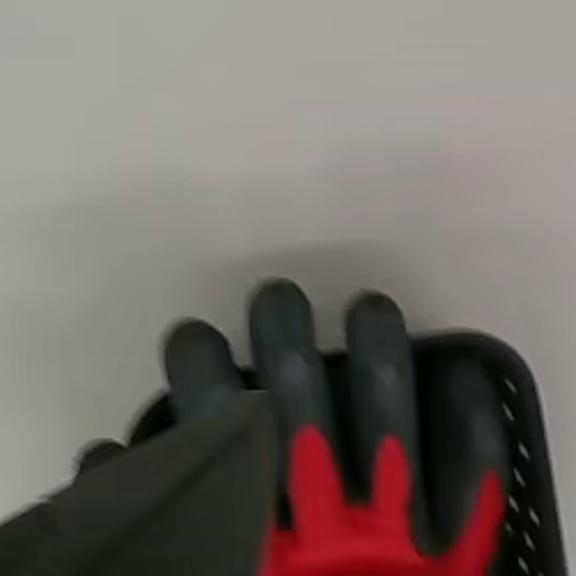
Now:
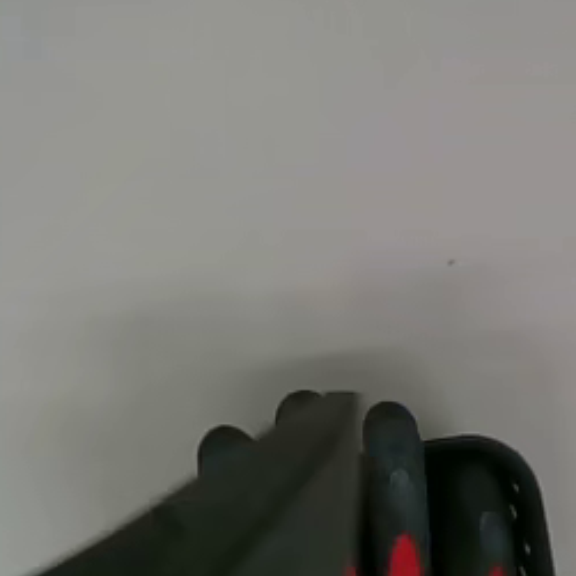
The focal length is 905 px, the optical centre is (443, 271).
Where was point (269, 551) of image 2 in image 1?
on the gripper
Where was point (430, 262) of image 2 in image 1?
[414, 144]
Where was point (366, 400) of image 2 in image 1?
[346, 294]
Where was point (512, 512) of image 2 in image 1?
[507, 413]
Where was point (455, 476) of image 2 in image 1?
[444, 373]
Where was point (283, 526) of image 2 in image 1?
on the gripper
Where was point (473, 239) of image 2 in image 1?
[461, 119]
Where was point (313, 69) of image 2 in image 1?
out of view
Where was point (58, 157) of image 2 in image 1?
out of view
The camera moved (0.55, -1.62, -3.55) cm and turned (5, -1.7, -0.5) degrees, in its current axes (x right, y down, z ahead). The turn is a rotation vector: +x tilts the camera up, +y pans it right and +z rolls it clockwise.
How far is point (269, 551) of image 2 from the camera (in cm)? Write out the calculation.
Same point in image 1: it moves with the camera, so can't triangulate
Depth ≈ 7.0 cm
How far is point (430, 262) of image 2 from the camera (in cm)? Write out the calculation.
Same point in image 1: (414, 144)
Lens distortion: small
With the camera's turn undone = (414, 144) rotated by (-5, 1.7, 0.5) degrees = (442, 224)
Shift in y = 224 - 262 = -38 px
Pixels from centre = 224 - 271 = -47 px
Depth = (focal length · move down - pixels from centre · move ahead) / shift = (905 · (-1.62) - (-47) · (-3.55)) / (-38) = (-1466.1 - 166.85) / (-38) = -1632.95 / (-38) = 43.0 cm
